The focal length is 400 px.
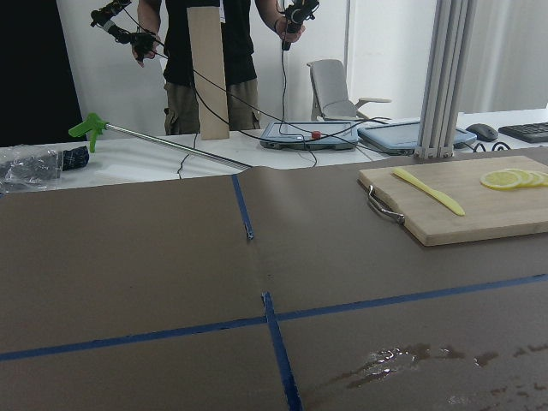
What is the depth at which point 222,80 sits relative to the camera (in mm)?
1238

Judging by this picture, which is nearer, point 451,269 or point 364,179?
point 451,269

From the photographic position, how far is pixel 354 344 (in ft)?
1.179

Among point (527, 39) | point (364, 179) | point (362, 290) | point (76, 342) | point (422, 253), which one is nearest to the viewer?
point (76, 342)

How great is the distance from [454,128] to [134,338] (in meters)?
0.661

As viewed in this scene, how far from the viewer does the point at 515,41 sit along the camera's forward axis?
233.2 centimetres

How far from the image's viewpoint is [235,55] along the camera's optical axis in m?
1.593

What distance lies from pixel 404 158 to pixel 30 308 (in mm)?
655

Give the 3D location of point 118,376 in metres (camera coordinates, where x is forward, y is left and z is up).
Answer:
(0.335, 0.131, -0.142)

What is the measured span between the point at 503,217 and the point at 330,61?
1.901 meters

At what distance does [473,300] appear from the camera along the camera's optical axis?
40.8 cm

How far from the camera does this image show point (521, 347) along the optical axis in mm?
351

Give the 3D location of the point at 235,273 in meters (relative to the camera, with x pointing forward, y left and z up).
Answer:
(0.463, 0.046, -0.076)

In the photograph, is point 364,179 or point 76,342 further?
point 364,179

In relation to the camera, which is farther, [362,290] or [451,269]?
[451,269]

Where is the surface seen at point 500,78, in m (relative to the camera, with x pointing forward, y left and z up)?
(2.423, -1.381, 0.791)

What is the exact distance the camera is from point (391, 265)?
0.468 meters

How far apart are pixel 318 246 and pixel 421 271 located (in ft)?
0.417

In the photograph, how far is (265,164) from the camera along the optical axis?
1.082m

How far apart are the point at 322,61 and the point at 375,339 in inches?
80.60

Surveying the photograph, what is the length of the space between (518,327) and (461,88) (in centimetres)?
49.0

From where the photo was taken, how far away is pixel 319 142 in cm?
116.2

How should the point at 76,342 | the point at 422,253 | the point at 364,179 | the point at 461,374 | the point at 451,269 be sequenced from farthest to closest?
the point at 364,179 → the point at 422,253 → the point at 451,269 → the point at 76,342 → the point at 461,374
